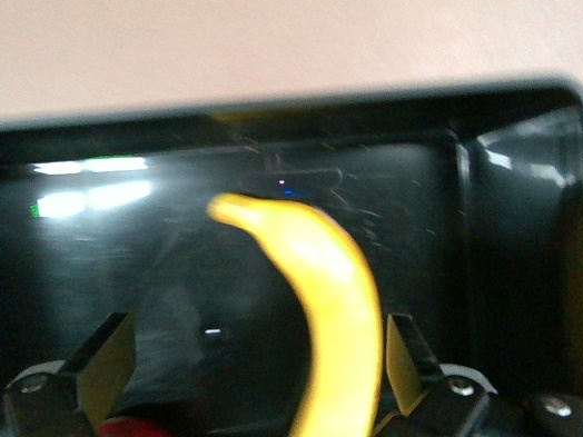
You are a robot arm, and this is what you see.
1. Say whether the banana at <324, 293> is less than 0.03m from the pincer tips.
No
